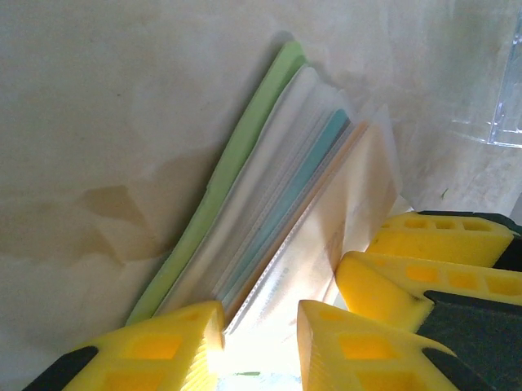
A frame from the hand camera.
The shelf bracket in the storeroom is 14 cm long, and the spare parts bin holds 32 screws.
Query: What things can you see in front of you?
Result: I can see a stack of thin, plastic-looking sheets or bags in several colours, part of a clear plastic item, and yellow and black gripper parts on a pale surface.
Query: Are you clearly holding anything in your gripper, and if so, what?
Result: Nothing clearly held
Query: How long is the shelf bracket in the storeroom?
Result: The shelf bracket in the storeroom is 14 cm long.
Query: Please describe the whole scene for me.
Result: A pale, beige surface fills the background, with a slanted stack of thin, flexible sheets or bags lying on it. Yellow and black gripper parts reach in from the bottom and right, close to the stack. Part of something clear and plastic shows at the upper right.
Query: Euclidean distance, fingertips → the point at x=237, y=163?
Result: 4.5 cm
